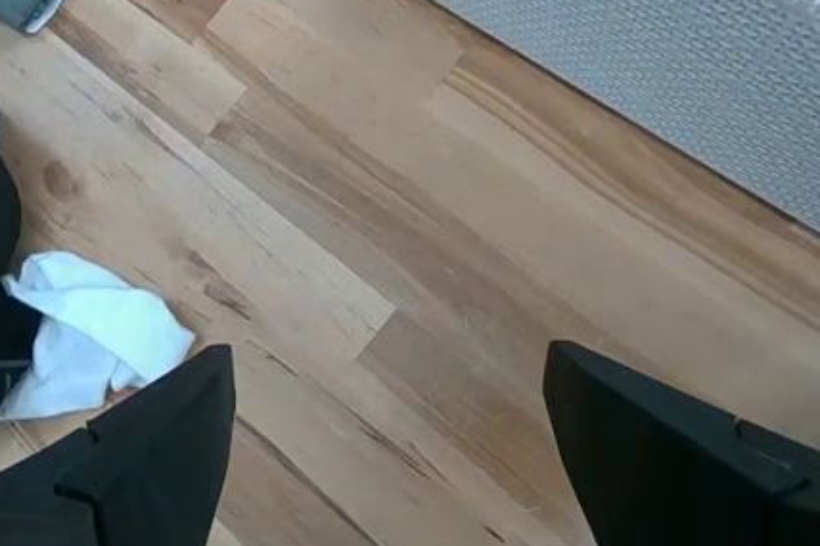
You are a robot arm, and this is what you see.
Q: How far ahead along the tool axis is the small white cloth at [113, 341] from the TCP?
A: Approx. 18 centimetres.
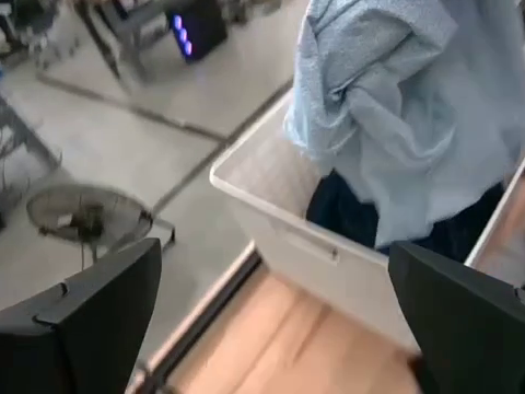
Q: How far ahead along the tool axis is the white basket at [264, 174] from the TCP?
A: Approx. 41 centimetres.
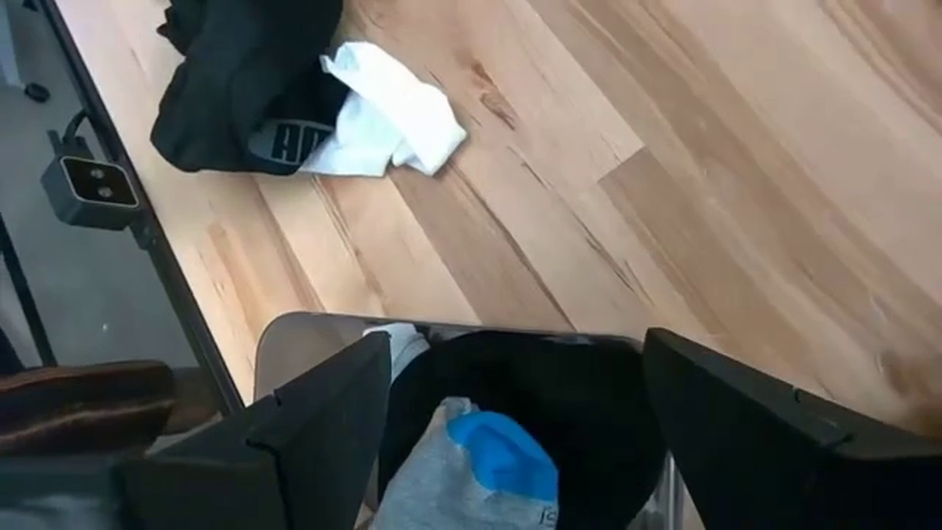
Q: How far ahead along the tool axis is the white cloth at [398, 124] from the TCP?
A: Approx. 20 centimetres.
